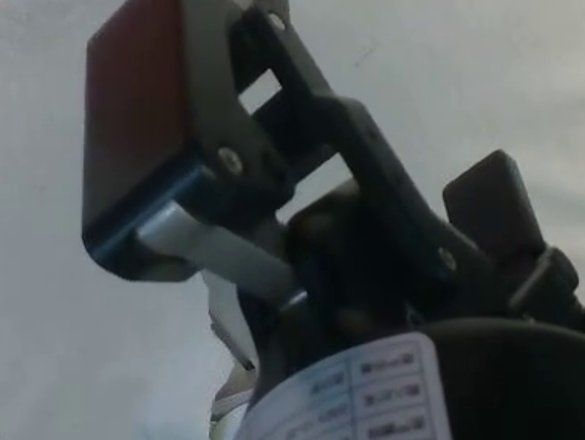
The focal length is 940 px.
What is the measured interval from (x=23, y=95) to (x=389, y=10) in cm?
22.2

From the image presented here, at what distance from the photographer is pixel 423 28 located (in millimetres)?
549

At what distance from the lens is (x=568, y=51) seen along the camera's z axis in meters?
0.568

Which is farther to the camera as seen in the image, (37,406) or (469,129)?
(37,406)

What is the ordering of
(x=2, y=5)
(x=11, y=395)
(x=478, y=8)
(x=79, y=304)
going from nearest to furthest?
(x=2, y=5)
(x=478, y=8)
(x=79, y=304)
(x=11, y=395)

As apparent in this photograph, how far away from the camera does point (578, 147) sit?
0.620 m

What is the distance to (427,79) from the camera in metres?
0.574

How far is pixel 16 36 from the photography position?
20.87 inches

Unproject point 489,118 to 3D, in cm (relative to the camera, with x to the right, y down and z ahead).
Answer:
(12.4, -6.4, 59.8)

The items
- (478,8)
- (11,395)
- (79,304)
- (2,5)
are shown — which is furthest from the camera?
(11,395)

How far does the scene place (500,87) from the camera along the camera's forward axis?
0.583m

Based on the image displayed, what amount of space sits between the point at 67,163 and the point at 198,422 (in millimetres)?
271

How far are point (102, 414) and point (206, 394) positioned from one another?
0.095 metres

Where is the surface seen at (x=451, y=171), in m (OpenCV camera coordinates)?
(0.105, -0.032, 0.625)

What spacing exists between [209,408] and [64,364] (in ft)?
0.395

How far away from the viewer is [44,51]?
0.539 m

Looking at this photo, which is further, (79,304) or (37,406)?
(37,406)

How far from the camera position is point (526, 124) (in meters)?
0.604

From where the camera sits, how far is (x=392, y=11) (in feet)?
1.770

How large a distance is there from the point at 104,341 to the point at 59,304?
5.1cm

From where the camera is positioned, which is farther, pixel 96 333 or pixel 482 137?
pixel 96 333

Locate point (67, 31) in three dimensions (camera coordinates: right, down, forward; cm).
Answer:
(-12.8, -10.7, 53.2)

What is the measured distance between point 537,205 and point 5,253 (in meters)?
0.368
